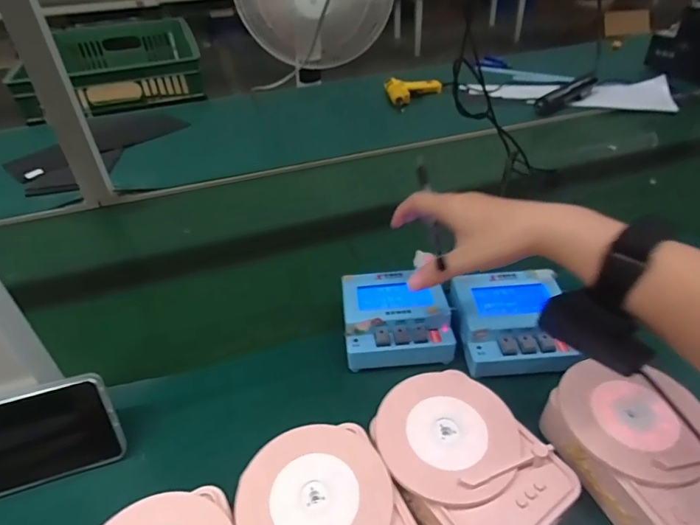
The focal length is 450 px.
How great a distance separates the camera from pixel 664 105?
955 mm

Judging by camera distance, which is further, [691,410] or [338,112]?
[338,112]

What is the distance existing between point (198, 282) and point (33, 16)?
396 mm

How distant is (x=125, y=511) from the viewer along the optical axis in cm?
29.7

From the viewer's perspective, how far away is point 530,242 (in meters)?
0.325

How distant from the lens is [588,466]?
0.327 m

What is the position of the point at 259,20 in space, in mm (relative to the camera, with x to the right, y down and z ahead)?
(-234, -625, 1166)

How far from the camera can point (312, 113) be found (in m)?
1.005

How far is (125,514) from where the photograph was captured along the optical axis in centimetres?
29.6

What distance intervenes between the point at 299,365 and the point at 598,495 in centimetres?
29.8

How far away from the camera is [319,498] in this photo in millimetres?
300

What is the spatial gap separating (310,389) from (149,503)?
218 millimetres

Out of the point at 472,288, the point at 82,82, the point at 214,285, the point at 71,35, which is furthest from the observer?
the point at 71,35

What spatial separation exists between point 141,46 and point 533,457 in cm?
184.9

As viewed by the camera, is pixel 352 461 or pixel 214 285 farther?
pixel 214 285

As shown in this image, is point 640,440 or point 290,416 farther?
point 290,416

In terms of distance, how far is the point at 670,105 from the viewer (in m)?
0.951

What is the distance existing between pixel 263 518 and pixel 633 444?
0.259 metres

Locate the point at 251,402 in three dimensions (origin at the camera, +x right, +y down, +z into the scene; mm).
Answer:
(-108, 154, 494)

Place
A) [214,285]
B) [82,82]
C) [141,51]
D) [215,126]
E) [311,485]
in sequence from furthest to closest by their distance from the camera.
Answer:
[141,51] > [82,82] > [215,126] > [214,285] > [311,485]

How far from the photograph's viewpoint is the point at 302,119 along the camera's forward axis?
0.985 m

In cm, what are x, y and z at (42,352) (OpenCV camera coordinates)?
(-24.9, 7.3, 36.6)

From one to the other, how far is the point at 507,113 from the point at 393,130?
0.951 ft
